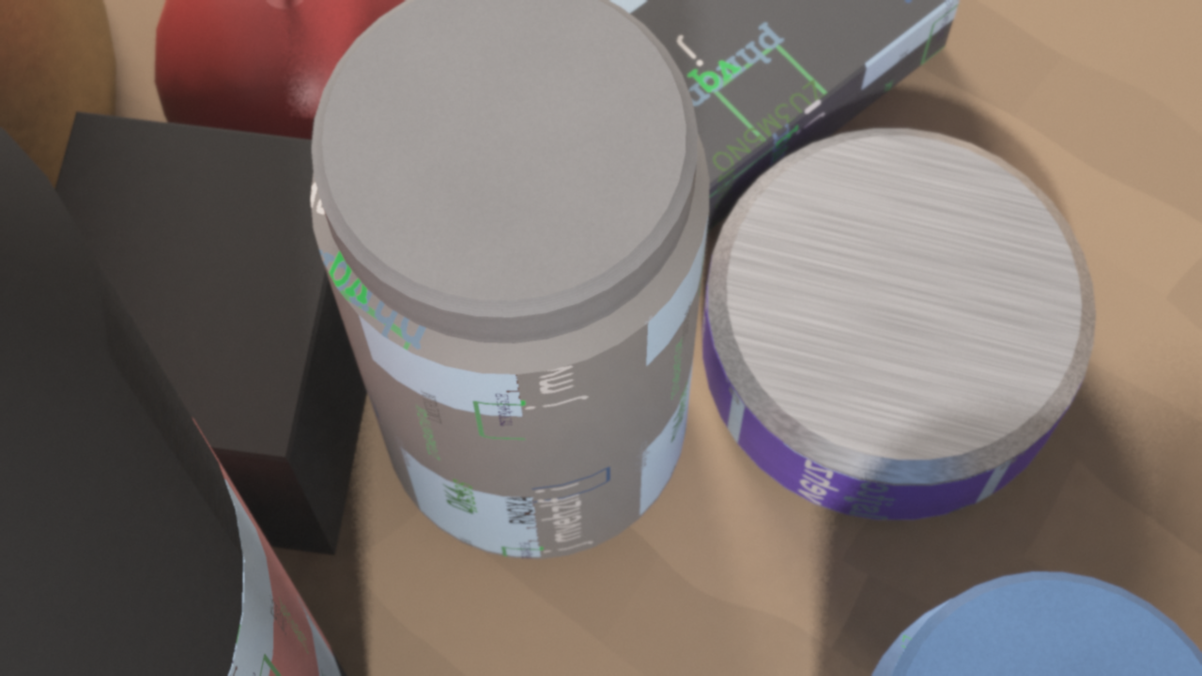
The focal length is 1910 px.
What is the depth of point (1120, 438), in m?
0.44
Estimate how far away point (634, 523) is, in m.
0.43
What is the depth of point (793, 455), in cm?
40.9
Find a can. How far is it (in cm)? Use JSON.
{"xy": [895, 323], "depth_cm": 41.2}
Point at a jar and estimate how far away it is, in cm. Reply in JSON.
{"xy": [516, 260], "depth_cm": 30.4}
